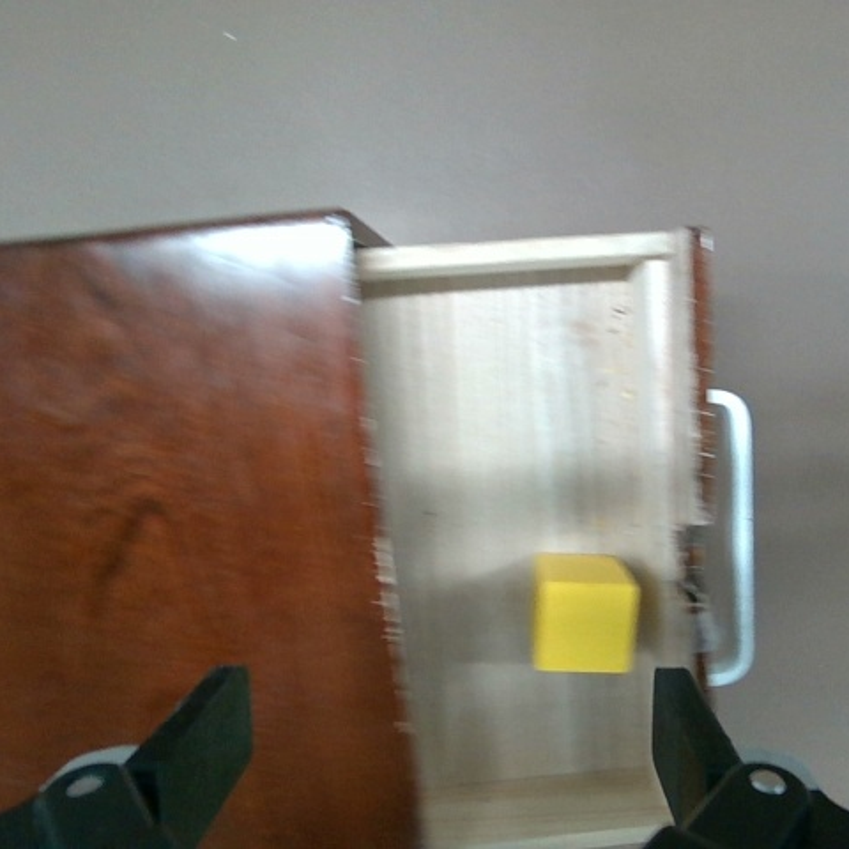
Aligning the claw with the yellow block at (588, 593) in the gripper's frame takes 56 mm to the right and 36 mm down.
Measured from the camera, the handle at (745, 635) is 380 mm away.
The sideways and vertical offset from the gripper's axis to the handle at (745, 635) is 148 mm to the right and 70 mm down.
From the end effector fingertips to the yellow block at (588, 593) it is 194 mm.
